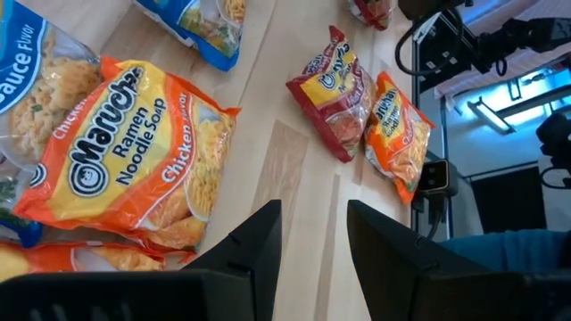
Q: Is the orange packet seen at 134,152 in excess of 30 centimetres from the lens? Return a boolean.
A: false
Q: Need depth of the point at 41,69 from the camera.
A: approximately 17 centimetres
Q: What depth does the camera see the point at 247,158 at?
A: approximately 28 centimetres
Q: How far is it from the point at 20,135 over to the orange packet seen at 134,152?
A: approximately 6 centimetres
